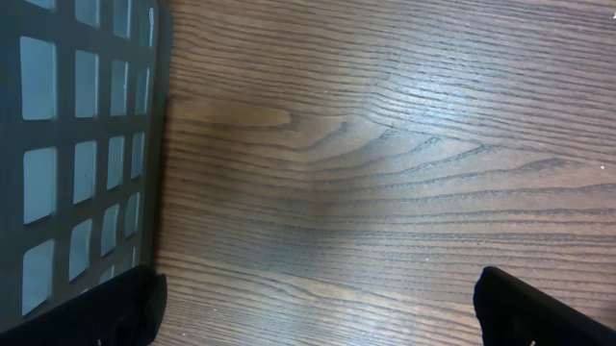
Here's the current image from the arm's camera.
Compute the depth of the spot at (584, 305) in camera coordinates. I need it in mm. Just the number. 226
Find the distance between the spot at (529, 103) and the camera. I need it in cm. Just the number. 20.5
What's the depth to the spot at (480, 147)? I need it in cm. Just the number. 21.3
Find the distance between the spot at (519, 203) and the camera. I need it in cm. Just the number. 21.7
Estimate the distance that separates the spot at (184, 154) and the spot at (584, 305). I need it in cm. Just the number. 31.4
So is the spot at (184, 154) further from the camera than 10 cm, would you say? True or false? true
